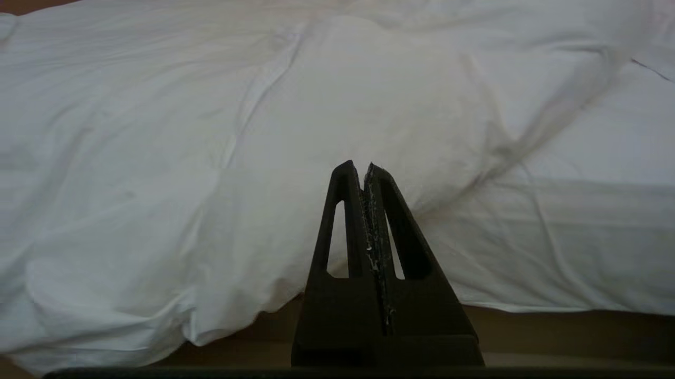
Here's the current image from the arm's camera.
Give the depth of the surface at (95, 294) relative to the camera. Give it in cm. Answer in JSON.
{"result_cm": 37.8}
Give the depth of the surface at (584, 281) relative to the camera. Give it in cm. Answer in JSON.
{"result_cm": 48.1}
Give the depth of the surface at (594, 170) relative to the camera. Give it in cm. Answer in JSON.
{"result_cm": 42.8}
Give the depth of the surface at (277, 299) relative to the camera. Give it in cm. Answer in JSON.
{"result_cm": 36.5}
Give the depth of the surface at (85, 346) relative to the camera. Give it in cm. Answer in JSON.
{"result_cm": 37.6}
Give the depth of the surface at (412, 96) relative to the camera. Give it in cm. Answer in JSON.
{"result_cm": 36.0}
